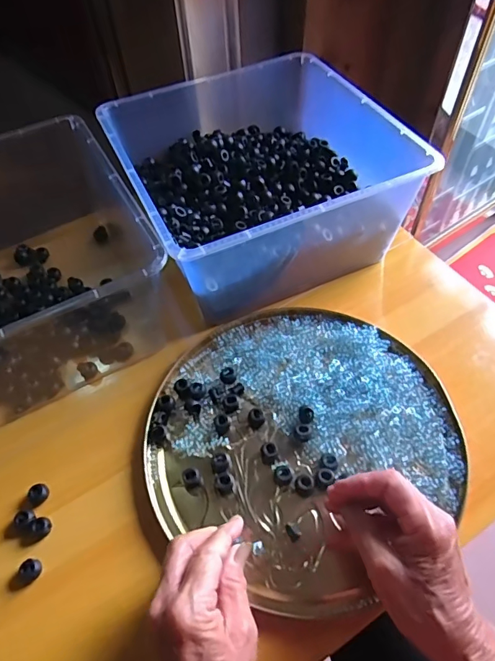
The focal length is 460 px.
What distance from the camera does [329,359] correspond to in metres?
0.485

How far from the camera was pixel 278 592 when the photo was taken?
0.374m

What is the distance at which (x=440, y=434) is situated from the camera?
1.434 feet

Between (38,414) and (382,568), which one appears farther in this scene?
(38,414)

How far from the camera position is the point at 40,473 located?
0.438m

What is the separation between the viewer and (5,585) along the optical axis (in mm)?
388

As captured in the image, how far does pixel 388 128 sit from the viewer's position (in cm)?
52.4

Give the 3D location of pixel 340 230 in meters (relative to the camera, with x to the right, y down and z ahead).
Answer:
(0.102, -0.108, 0.498)

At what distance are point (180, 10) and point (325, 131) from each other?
234mm

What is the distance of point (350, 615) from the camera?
36.5 centimetres

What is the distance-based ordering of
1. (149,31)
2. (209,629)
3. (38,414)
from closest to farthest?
1. (209,629)
2. (38,414)
3. (149,31)

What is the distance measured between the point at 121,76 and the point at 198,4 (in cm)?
24.8

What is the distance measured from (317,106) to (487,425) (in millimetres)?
463

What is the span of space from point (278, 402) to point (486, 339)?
0.244 meters

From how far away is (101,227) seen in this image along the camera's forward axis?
2.070 ft

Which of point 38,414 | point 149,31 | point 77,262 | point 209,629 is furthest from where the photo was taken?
point 149,31

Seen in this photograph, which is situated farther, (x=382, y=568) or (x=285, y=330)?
(x=285, y=330)

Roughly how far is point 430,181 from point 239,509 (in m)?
0.746

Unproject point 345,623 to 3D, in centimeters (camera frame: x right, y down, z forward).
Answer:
(7.8, 23.3, 36.4)

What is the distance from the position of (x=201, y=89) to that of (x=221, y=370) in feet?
1.337

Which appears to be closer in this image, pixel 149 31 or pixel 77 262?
pixel 77 262

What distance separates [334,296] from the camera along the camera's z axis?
1.997 feet

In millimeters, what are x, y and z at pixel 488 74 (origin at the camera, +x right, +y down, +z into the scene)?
(408, -433, 774)
